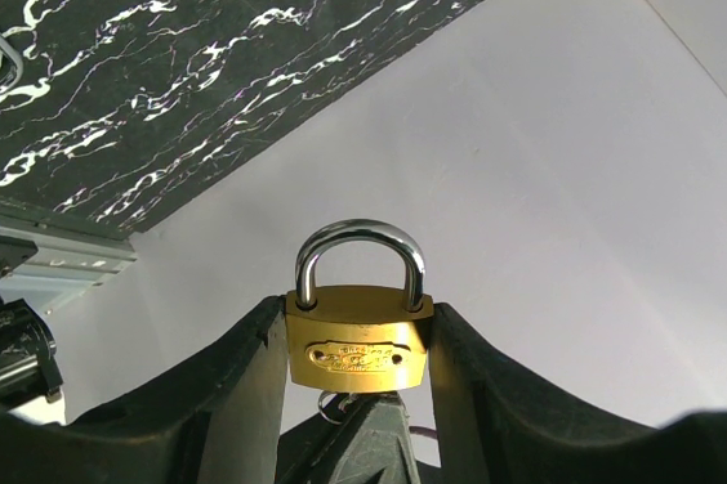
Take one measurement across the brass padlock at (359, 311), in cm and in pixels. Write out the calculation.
Actual span ≈ 4.5 cm
Edge pixels: (359, 220), (359, 391)
Apparent span = 391 − 220 = 171 px
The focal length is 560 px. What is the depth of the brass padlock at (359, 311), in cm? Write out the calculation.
Depth = focal length × actual span / apparent span = 560 × 4.5 / 171 = 14.7 cm
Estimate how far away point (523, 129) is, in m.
0.713
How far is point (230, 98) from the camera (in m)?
0.537
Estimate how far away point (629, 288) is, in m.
0.683
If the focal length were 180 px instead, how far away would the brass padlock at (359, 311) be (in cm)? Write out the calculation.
Depth = focal length × actual span / apparent span = 180 × 4.5 / 171 = 4.7 cm
